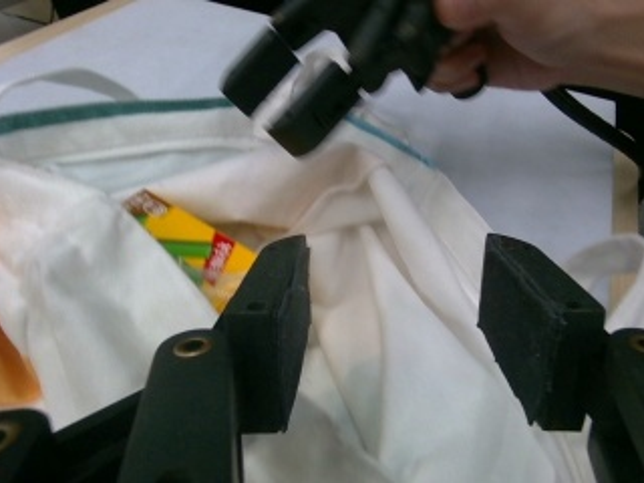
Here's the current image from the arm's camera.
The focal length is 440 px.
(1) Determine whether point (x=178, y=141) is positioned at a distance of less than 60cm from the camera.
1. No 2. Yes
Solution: 2
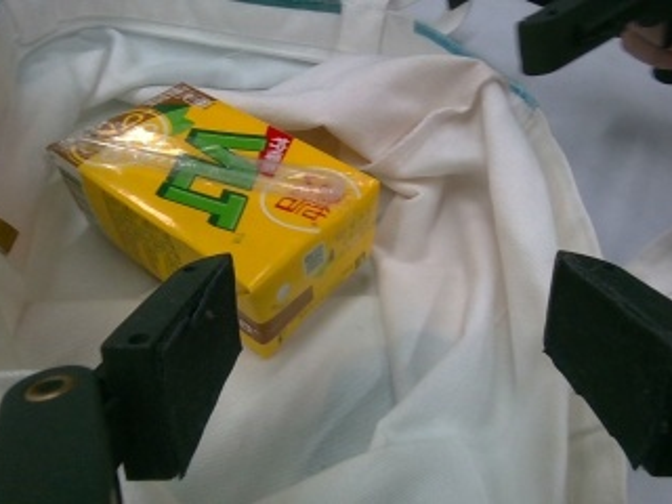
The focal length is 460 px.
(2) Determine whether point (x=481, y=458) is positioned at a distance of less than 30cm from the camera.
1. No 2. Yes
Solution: 2
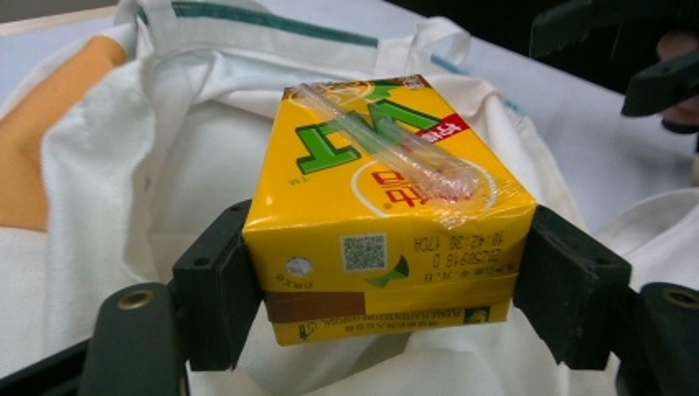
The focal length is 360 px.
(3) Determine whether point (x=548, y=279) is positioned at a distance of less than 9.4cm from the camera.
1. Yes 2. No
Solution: 1
